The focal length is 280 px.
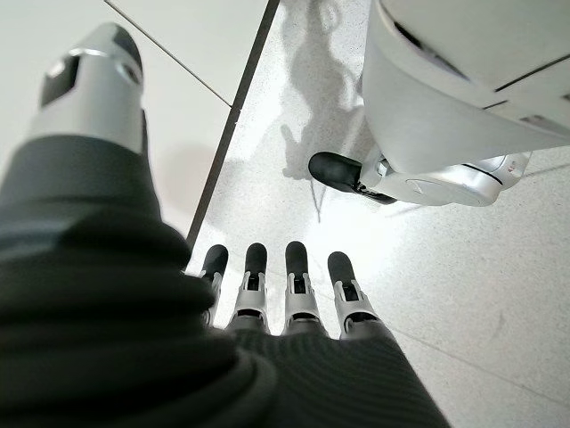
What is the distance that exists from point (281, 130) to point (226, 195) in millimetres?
184

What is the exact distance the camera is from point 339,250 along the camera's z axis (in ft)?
1.841

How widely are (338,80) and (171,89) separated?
347 millimetres

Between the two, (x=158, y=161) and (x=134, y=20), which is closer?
(x=134, y=20)

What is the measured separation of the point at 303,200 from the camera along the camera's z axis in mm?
578

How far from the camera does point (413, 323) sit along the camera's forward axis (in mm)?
533

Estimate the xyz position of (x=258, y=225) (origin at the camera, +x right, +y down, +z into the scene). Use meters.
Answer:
(-0.015, 0.060, 0.597)

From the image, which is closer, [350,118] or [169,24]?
[169,24]

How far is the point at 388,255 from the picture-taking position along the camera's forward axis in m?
0.543

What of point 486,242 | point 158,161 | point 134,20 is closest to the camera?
point 134,20

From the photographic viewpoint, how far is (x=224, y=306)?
611mm

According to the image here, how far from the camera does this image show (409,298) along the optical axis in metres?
0.535

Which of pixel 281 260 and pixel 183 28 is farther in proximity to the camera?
pixel 281 260

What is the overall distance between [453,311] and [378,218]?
0.687ft

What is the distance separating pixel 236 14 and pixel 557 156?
1.925 feet

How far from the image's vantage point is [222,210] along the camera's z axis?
0.613 meters

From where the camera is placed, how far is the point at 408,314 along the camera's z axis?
0.535 metres

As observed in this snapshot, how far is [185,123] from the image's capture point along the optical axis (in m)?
0.425

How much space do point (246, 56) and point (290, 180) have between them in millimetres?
246

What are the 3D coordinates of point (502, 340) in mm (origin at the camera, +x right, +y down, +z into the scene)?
(417, 251, 504)

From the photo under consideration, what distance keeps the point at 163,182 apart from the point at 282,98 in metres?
0.312

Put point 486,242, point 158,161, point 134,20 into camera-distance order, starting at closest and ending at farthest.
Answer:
point 134,20 → point 158,161 → point 486,242

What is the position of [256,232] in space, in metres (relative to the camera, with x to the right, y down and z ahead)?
(-0.019, 0.075, 0.598)
